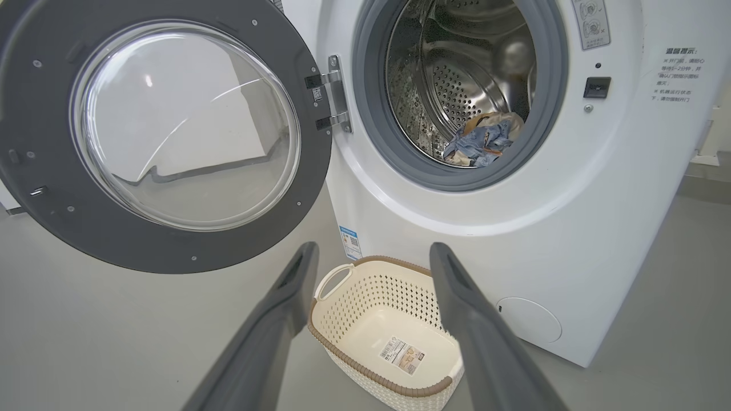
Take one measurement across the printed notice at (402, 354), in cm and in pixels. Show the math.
Actual span ≈ 6.8 cm
Endpoints: (386, 345), (418, 364)
Span in pixels = √((418 − 386)² + (364 − 345)²) = 37 px
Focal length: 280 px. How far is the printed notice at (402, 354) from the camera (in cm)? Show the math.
Distance from the camera = focal length × actual span ÷ span in pixels = 280 × 6.8 ÷ 37 = 51.5 cm
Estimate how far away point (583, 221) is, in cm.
33.0
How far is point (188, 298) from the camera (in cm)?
75.7
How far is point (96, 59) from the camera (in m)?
0.30
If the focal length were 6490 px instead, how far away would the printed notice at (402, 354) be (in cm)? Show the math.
Distance from the camera = focal length × actual span ÷ span in pixels = 6490 × 6.8 ÷ 37 = 1192.8 cm
